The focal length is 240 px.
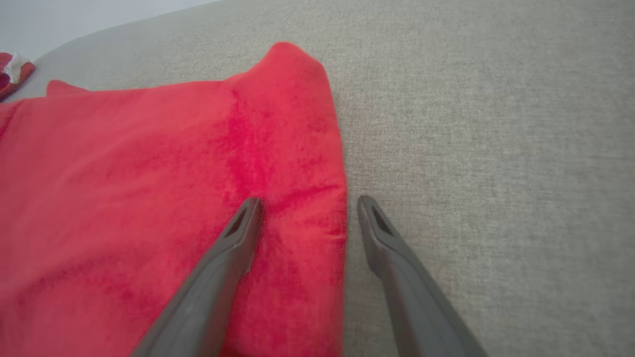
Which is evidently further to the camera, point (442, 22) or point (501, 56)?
point (442, 22)

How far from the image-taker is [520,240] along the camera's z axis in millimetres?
83

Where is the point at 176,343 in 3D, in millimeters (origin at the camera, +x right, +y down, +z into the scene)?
(-33, 34, 55)

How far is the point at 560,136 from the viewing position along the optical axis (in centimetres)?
9.4

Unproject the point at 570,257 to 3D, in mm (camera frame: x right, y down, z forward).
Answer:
(84, 21, 77)

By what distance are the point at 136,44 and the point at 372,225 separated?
30.0 cm

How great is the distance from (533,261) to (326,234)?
7.1 cm

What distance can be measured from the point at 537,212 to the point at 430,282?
2.09 inches

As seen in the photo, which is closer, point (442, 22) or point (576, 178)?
point (576, 178)

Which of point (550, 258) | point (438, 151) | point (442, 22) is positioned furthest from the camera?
point (442, 22)

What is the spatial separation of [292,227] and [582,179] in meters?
0.111

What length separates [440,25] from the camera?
0.465 feet

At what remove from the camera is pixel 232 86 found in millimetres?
129

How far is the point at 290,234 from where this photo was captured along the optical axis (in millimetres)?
97

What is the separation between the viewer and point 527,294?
0.249ft

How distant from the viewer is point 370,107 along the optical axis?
0.122 metres

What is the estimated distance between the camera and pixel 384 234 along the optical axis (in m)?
0.085

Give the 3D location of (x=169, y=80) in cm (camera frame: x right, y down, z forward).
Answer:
(-11.1, -8.6, 17.8)

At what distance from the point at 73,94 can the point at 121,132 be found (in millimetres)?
62

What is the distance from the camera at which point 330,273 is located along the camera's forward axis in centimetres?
8.8

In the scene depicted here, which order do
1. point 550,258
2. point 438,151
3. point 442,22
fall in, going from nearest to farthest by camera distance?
point 550,258 → point 438,151 → point 442,22

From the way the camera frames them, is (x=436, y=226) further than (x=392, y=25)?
No

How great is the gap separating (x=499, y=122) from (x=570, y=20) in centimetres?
9.1
